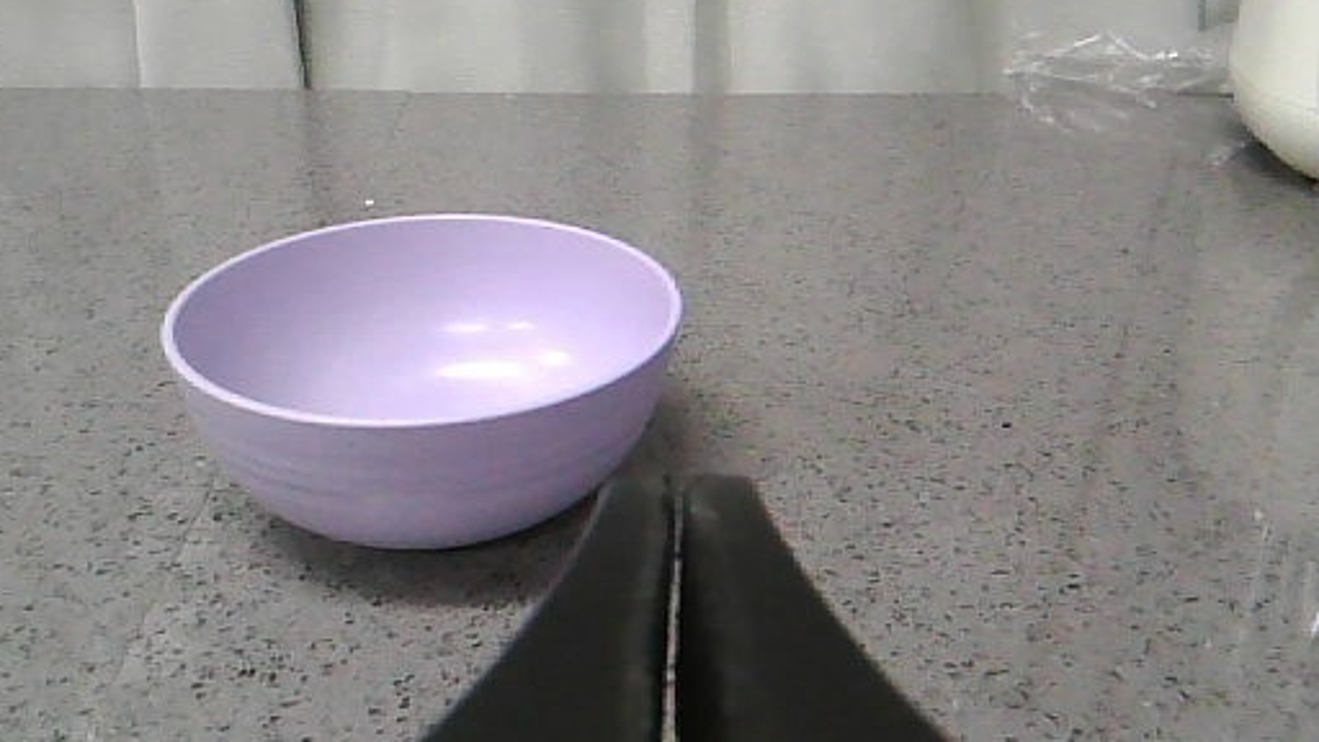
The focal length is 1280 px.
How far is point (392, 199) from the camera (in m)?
0.60
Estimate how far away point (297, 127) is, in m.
0.71
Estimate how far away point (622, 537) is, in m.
0.10
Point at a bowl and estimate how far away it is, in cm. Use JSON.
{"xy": [410, 382], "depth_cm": 38.7}
